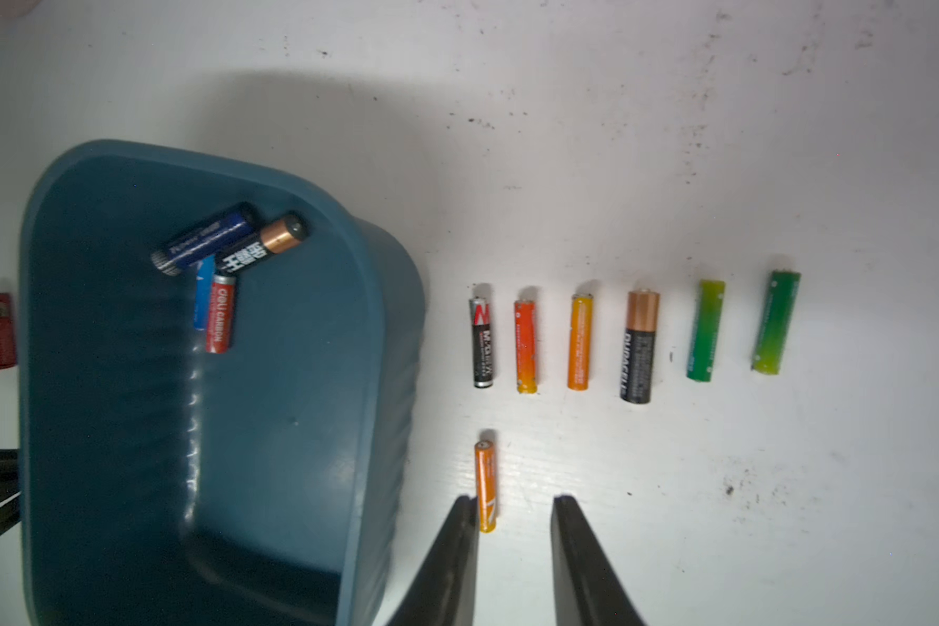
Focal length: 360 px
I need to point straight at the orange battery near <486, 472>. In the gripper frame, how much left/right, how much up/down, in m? left: 0.010 metres, down: 0.060 metres
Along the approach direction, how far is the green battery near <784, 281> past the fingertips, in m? 0.080 metres
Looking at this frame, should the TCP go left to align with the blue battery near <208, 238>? yep
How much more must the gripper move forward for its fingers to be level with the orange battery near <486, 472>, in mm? 66 millimetres
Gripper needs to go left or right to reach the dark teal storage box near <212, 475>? left
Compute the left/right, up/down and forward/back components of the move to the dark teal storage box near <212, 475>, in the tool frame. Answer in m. left: 0.181 metres, down: 0.092 metres, forward: 0.090 metres
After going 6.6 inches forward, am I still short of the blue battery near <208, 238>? nope
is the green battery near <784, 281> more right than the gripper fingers yep
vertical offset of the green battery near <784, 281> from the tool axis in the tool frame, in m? up: 0.032 metres
